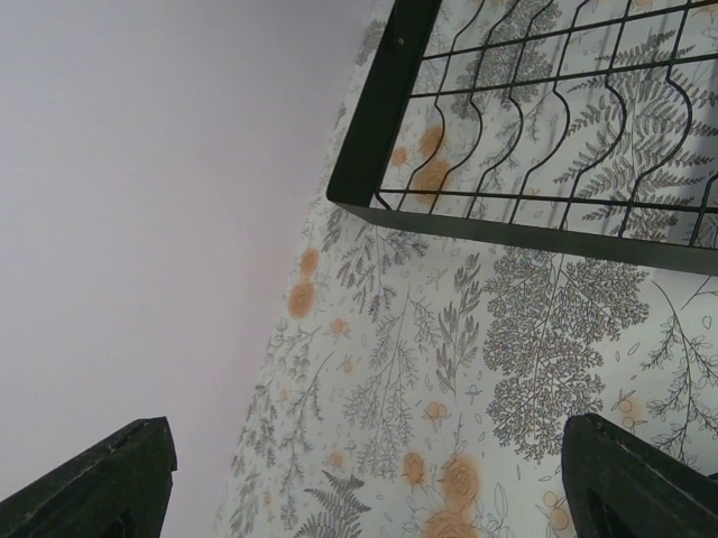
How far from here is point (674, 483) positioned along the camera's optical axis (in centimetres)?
6.3

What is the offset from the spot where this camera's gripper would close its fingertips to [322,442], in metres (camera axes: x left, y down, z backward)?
(0.033, 0.118, -0.331)

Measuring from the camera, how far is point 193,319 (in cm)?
45.8

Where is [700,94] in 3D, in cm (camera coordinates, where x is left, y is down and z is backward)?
(-20.8, -10.6, -29.4)

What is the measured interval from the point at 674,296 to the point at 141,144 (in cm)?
40.4

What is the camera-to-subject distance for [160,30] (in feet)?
1.331

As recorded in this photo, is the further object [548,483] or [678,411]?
[548,483]

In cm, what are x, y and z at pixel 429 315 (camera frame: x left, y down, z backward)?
(-5.5, 3.7, -38.7)

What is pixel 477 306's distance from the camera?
35.9 cm

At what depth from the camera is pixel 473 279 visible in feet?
1.207

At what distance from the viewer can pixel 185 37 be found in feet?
1.379

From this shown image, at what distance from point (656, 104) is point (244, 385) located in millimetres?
432

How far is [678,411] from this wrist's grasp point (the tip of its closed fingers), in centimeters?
23.8

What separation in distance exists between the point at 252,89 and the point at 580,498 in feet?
1.528

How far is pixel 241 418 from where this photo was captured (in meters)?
0.507

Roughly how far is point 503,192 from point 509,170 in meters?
0.018

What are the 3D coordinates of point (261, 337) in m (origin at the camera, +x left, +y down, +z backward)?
(0.103, 0.073, -0.514)

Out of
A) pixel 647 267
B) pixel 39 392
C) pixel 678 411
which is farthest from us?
pixel 39 392

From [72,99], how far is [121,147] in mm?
48

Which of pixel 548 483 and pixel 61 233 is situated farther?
pixel 61 233

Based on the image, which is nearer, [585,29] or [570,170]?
[570,170]

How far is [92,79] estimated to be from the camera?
1.225 feet

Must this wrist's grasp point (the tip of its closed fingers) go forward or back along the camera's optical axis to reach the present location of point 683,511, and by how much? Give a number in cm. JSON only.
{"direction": "back", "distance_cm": 3.6}

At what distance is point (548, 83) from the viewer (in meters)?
0.370

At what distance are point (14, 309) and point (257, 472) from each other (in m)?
0.259

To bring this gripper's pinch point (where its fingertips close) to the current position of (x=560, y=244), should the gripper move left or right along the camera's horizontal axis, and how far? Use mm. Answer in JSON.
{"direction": "right", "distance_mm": 122}

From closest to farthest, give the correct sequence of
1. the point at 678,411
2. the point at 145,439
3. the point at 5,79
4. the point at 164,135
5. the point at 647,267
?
1. the point at 145,439
2. the point at 678,411
3. the point at 647,267
4. the point at 5,79
5. the point at 164,135
